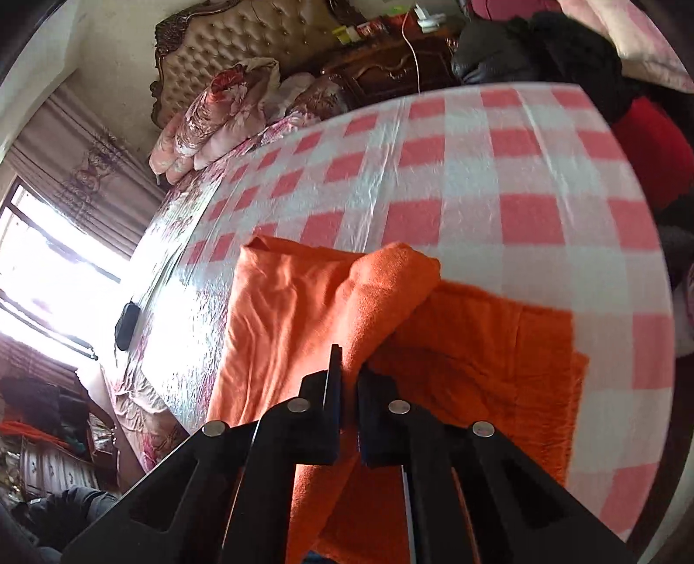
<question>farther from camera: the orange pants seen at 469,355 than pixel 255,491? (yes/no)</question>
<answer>yes</answer>
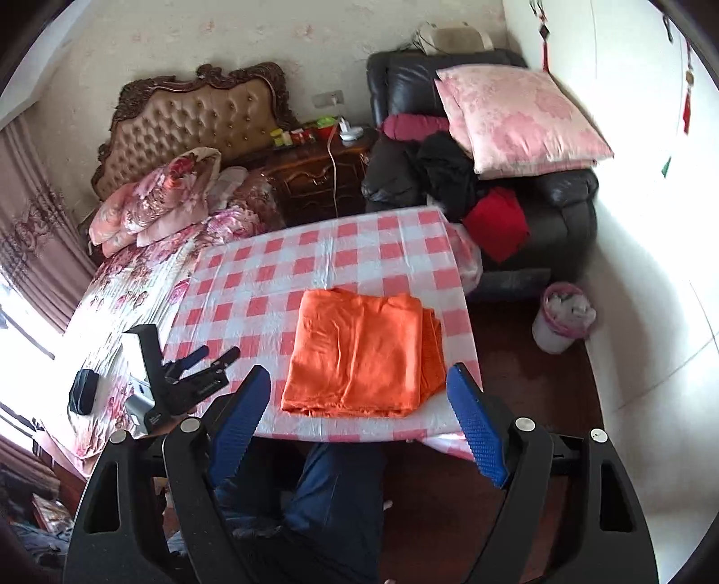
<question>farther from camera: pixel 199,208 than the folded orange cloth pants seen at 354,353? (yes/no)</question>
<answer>yes</answer>
